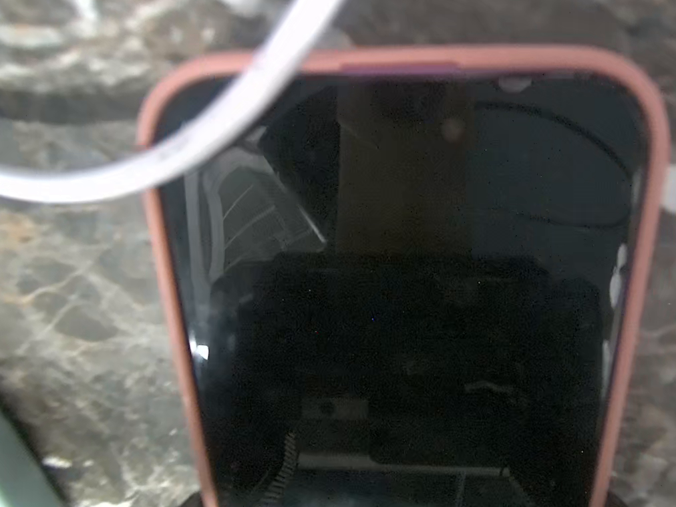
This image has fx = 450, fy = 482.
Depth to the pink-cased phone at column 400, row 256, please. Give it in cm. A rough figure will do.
The camera is 7 centimeters from the pink-cased phone at column 400, row 256.
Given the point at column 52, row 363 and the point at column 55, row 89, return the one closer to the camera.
That would be the point at column 55, row 89.
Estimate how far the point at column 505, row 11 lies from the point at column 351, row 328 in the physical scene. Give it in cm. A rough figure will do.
The distance is about 5 centimeters.
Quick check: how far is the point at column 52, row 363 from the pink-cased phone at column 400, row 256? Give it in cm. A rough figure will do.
Straight line: 8 centimeters.
